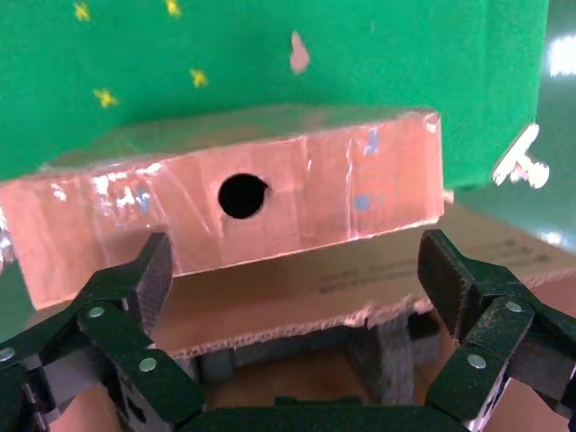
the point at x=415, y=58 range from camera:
396 mm
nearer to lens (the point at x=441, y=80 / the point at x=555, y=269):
The point at x=555, y=269
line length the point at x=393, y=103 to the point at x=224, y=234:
304 mm
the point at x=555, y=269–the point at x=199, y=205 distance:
262 mm
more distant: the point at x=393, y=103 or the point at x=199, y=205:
The point at x=393, y=103
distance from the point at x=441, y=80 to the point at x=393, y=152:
283 mm
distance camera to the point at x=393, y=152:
172 mm
